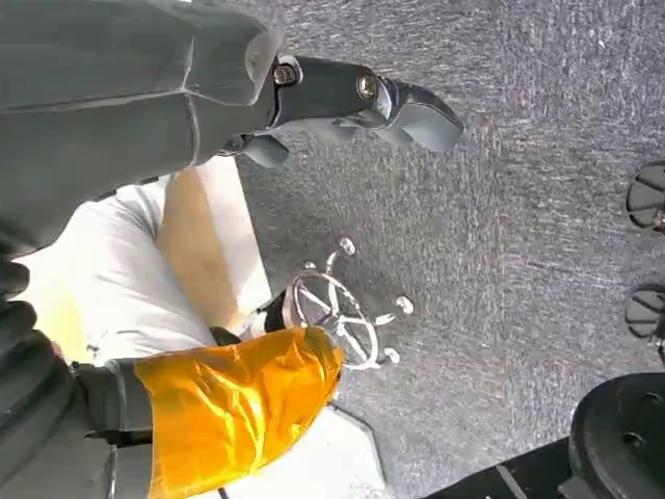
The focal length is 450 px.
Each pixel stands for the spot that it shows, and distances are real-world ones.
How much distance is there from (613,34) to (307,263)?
1.06 m

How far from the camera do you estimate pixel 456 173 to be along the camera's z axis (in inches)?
35.38

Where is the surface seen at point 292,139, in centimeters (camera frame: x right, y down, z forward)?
(-11.1, -30.3, 123.6)

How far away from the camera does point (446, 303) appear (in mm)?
1100

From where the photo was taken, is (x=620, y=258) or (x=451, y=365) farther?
(x=451, y=365)

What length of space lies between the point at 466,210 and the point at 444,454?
925 mm

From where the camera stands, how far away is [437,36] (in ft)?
2.60

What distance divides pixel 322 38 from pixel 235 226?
0.81 m

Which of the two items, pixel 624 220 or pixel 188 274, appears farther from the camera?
pixel 188 274

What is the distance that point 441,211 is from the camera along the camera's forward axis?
976mm

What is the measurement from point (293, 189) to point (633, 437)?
1182 mm

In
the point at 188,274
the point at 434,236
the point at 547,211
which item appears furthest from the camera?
the point at 188,274

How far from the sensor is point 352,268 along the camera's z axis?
1318mm

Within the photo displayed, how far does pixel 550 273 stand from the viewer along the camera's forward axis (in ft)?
2.79

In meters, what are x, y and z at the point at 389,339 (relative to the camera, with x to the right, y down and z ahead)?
(0.172, 0.274, 1.354)

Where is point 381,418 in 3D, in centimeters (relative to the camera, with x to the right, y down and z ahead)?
(18.0, 62.0, 162.4)

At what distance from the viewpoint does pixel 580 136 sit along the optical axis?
2.291 ft

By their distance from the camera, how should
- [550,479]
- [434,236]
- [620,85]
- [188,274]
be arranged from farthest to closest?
[188,274] > [434,236] > [620,85] > [550,479]

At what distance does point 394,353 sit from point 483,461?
1.344 ft

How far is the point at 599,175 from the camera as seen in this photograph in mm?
704

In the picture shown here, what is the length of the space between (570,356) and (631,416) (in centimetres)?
75.8

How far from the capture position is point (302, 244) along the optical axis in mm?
1448
